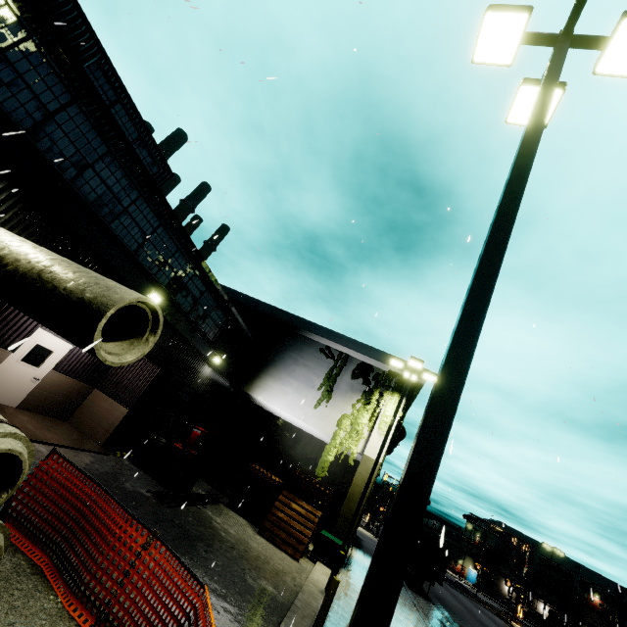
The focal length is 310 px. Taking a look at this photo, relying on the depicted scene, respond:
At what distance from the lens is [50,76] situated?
6875 millimetres

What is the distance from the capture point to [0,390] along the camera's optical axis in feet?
32.5

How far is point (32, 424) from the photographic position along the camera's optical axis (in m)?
9.88

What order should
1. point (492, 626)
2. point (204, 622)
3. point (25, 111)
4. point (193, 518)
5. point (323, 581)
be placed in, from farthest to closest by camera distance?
point (492, 626)
point (323, 581)
point (193, 518)
point (25, 111)
point (204, 622)

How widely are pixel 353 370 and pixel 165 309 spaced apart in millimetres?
11691

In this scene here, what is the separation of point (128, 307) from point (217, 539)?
8515mm

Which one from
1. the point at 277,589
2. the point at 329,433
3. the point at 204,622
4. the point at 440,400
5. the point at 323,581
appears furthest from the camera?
the point at 329,433

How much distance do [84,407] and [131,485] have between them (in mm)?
4586

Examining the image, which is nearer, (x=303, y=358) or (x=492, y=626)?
(x=303, y=358)

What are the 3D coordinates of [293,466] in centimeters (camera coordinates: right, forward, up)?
(-133, 2083, -1019)

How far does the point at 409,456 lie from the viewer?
2.12 meters

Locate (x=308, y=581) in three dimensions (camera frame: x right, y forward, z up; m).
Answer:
(-0.18, 10.22, -8.73)

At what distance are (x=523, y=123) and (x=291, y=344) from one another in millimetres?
17041

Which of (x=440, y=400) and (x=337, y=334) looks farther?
(x=337, y=334)

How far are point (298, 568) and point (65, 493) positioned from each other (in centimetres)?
975

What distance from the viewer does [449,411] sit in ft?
7.14

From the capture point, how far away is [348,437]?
17.6 metres

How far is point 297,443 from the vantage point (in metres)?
21.5

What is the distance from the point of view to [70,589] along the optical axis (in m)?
4.32

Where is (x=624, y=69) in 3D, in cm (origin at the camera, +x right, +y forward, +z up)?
(458, 462, 360)

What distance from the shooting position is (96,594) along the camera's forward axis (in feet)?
13.7

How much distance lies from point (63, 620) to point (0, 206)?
25.4ft

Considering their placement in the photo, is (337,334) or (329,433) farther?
(337,334)
